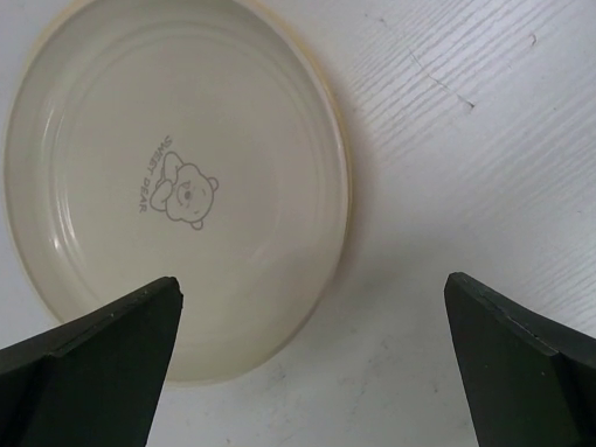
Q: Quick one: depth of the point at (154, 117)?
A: 23.4 centimetres.
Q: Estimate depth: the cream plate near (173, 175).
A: 23.6 centimetres.
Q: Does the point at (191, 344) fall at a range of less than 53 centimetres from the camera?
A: Yes.
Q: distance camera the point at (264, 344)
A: 22.4 centimetres.
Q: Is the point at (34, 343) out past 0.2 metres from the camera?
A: No.
